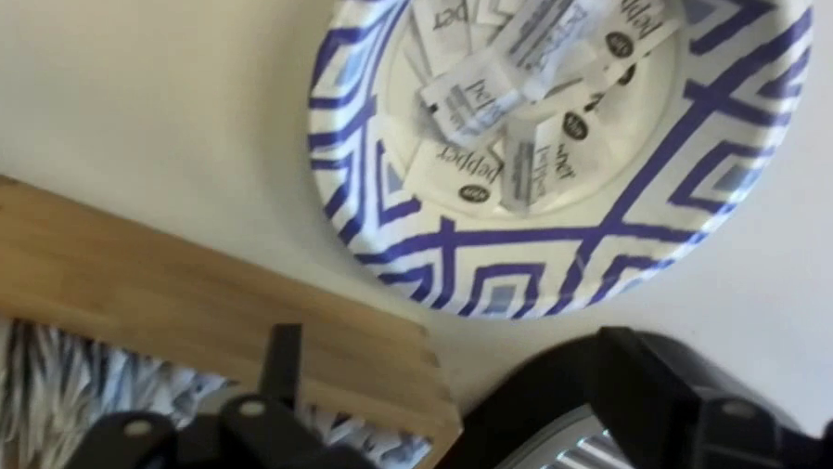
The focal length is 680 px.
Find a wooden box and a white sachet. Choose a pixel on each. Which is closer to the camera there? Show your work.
Wooden box: pixel (45, 261), depth ≈ 20.8 cm
White sachet: pixel (454, 175), depth ≈ 24.6 cm
Comparison: 20.8 < 24.6
Answer: wooden box
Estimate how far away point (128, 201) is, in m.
0.24
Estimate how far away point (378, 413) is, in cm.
23.2
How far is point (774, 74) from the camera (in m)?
0.20
